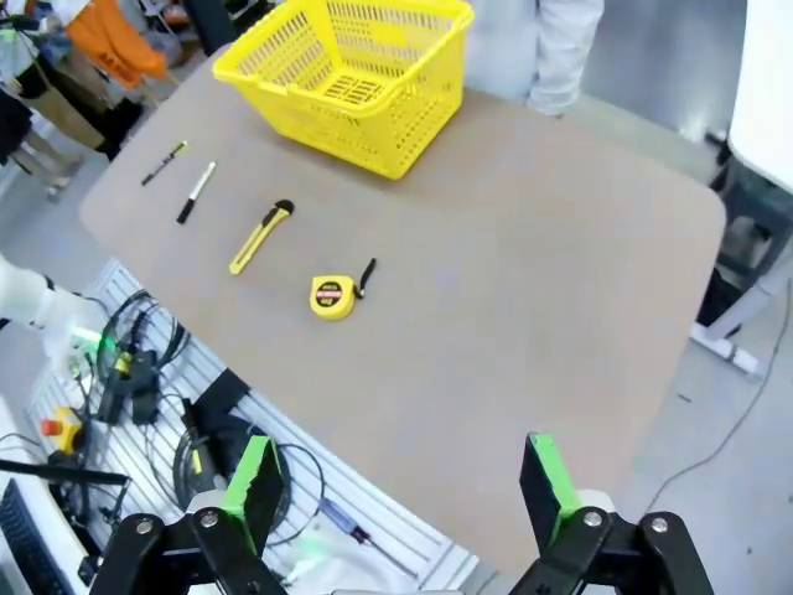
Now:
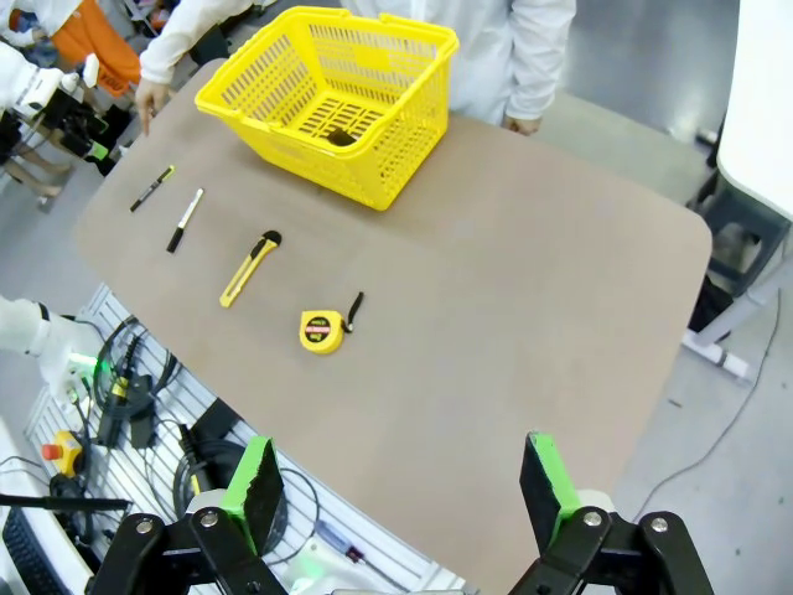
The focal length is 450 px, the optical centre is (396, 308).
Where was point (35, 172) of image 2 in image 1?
[45, 163]
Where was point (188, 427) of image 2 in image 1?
[192, 401]
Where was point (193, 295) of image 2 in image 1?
[202, 264]
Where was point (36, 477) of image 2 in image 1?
[34, 455]
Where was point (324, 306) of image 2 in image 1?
[335, 272]
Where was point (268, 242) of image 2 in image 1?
[280, 210]
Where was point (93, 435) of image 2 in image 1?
[94, 411]
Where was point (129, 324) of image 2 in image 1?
[136, 300]
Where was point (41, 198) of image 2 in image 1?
[50, 189]
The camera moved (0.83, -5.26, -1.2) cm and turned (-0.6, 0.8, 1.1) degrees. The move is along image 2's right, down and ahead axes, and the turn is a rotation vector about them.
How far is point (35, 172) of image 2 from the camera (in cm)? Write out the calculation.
Same point in image 1: (45, 163)
Lens distortion: too large to triangulate
Depth by eye: about 261.1 cm
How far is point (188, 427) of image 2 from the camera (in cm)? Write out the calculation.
Same point in image 1: (192, 401)
Lens distortion: too large to triangulate
Depth by eye: about 78.0 cm
